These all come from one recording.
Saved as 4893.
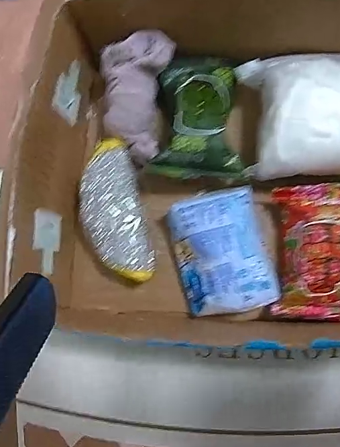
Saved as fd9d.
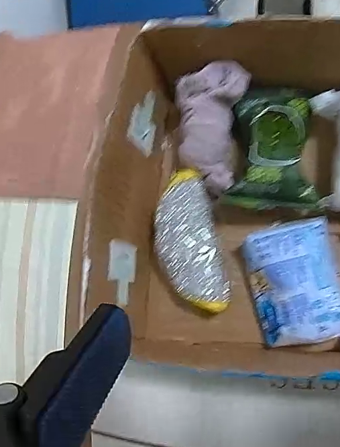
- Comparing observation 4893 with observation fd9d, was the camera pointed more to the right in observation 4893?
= yes
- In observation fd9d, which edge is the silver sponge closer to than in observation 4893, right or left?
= right
